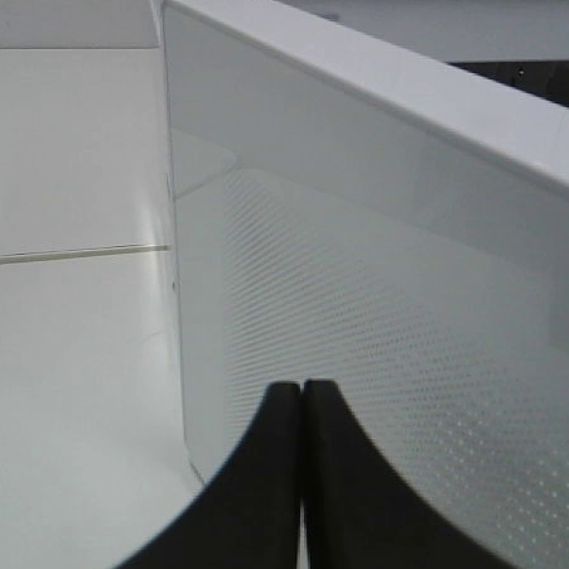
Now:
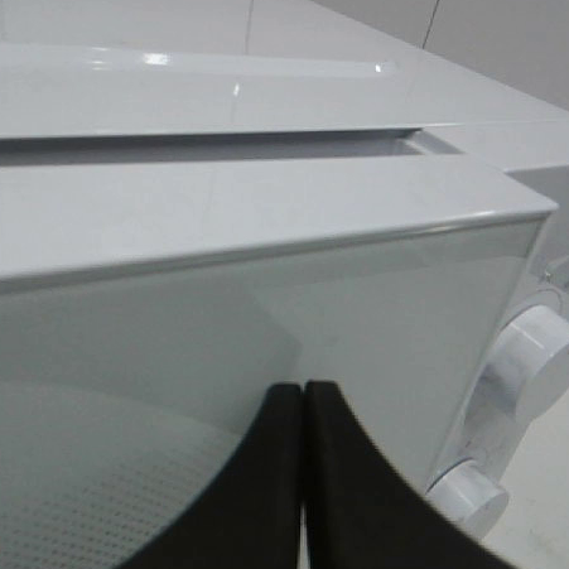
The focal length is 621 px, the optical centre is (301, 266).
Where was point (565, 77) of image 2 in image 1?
out of view
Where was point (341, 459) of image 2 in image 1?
on the gripper
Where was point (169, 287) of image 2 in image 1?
out of view
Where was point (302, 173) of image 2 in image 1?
out of view
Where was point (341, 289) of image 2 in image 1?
out of view
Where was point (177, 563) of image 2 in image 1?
on the gripper
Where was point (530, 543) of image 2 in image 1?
out of view
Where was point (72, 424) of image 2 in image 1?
out of view
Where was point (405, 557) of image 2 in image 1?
on the gripper
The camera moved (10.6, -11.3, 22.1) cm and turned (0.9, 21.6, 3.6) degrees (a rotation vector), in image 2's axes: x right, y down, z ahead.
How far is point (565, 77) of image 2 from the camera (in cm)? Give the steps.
Same point in image 1: out of view, so can't triangulate
Depth by eye ≈ 65.6 cm
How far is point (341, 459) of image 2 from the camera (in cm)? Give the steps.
Same point in image 1: it moves with the camera, so can't triangulate
Depth by eye ≈ 8.8 cm
